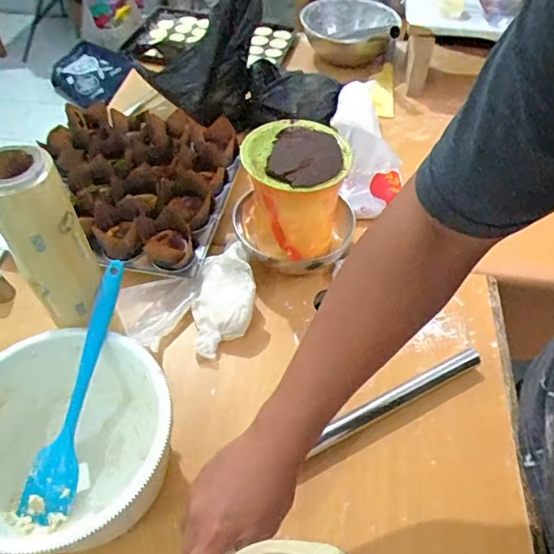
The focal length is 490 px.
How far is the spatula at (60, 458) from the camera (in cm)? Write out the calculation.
Edge pixels: (124, 269), (30, 518)
Actual span ~ 27.2 cm
Apparent span = sqrt((124 - 30)**2 + (518 - 269)**2) = 266 px
Depth = focal length * actual span / apparent span = 490 * 27.2 / 266 = 50.1 cm
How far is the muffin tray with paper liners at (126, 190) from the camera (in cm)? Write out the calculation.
Edge pixels: (38, 143), (238, 143)
Actual span ~ 30.9 cm
Apparent span = 238 - 38 = 200 px
Depth = focal length * actual span / apparent span = 490 * 30.9 / 200 = 75.7 cm
